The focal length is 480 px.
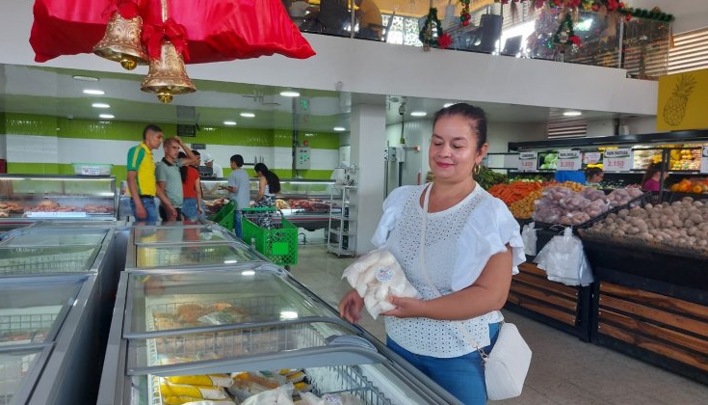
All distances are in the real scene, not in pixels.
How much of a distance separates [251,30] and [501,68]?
234 inches

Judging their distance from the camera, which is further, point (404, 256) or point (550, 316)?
point (550, 316)

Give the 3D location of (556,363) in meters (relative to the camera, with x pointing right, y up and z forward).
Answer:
(1.55, -1.23, 3.69)

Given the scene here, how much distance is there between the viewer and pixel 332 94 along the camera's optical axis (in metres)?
7.28

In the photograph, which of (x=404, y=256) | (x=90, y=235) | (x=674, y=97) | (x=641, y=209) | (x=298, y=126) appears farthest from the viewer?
(x=298, y=126)

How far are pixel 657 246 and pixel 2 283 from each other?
4022 millimetres

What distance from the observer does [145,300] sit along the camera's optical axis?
1.78 metres

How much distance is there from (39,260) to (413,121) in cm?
970

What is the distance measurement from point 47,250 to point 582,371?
3635 millimetres

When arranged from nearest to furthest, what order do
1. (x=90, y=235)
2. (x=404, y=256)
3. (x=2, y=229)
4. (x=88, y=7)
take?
(x=404, y=256), (x=88, y=7), (x=90, y=235), (x=2, y=229)

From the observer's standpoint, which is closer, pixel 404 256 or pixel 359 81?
pixel 404 256

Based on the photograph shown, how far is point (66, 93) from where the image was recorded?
8.01 meters

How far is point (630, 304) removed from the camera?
12.5 feet

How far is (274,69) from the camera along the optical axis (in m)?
6.50

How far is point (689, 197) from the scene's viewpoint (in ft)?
14.2

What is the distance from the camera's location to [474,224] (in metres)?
1.43

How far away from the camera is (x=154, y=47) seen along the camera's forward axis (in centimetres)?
211

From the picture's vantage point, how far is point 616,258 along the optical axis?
392 centimetres

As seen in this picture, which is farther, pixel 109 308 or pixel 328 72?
pixel 328 72

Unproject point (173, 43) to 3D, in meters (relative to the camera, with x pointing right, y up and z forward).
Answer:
(-0.82, 0.72, 2.21)

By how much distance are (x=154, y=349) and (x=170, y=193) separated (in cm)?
487

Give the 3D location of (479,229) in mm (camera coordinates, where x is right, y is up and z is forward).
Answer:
(369, -78, 1418)

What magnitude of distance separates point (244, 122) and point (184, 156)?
15.4 feet
